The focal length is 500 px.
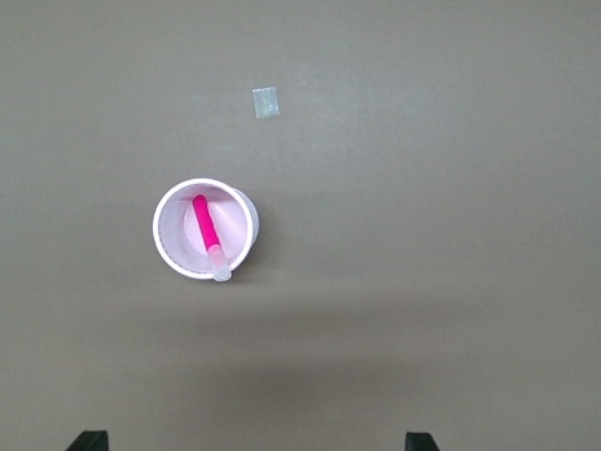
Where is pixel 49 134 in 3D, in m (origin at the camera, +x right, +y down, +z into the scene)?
(-0.272, -0.099, 0.542)

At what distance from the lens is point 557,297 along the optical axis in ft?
1.781

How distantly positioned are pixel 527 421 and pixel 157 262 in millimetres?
449

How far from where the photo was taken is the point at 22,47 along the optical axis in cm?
53.8

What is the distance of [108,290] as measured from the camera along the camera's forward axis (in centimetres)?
55.1

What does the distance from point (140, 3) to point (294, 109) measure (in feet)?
0.641

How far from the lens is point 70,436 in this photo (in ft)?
1.844

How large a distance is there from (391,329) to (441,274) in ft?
0.265

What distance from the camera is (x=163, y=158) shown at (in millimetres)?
542

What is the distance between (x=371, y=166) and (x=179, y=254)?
0.219 meters

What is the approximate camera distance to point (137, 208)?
1.790 ft

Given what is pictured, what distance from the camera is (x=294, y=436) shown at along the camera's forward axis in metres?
0.557

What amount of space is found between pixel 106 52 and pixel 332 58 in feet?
0.782

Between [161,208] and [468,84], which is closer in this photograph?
[161,208]

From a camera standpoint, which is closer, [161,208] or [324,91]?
[161,208]

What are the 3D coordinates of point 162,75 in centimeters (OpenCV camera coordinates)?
(-14.6, -15.8, 53.7)

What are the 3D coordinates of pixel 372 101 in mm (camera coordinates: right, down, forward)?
(75, -129, 534)

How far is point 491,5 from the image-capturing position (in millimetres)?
526

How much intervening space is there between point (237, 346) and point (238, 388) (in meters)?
0.048

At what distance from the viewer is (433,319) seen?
547 millimetres

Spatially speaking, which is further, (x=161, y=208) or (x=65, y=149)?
(x=65, y=149)
